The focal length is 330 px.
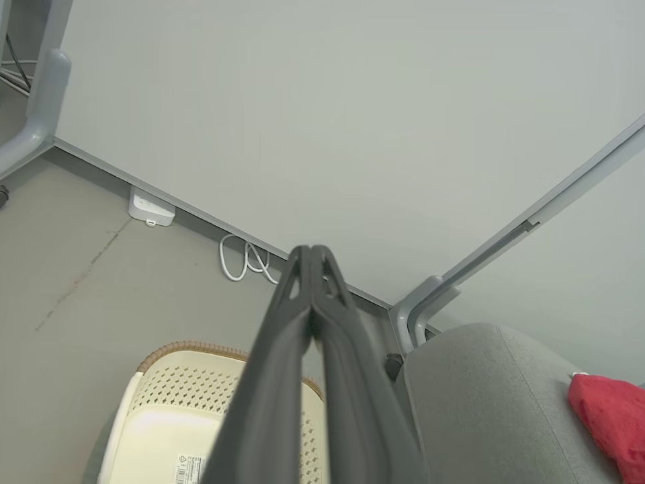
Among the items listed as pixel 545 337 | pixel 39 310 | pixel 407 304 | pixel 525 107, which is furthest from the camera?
pixel 545 337

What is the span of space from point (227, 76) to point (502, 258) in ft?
2.583

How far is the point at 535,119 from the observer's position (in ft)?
2.090

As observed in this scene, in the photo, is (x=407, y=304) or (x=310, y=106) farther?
(x=407, y=304)

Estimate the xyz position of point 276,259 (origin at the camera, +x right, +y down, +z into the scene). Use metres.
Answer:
(-0.129, 0.047, 0.915)

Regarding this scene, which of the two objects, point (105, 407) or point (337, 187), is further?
point (337, 187)

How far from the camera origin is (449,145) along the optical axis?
26.21 inches

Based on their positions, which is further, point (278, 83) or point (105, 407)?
point (278, 83)

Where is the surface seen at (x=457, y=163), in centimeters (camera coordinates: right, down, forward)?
(28.5, -16.6, 69.2)

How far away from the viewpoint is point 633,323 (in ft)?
3.510

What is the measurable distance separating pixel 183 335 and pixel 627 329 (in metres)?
1.382

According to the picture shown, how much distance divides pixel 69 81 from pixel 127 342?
1.550 ft

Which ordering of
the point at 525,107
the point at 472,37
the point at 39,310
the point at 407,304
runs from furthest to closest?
the point at 407,304, the point at 525,107, the point at 472,37, the point at 39,310

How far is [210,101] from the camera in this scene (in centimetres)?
59.2

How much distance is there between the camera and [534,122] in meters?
0.640

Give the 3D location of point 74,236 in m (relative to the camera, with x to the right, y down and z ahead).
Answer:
(-0.462, -0.010, 0.599)

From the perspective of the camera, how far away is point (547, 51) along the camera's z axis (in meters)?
0.560

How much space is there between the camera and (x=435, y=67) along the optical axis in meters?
0.572

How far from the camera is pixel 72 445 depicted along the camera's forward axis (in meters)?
0.407

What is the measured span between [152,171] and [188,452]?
520 mm

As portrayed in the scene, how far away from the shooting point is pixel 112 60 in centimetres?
54.3

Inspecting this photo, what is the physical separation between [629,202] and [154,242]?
3.627ft

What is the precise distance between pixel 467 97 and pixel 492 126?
0.086 meters
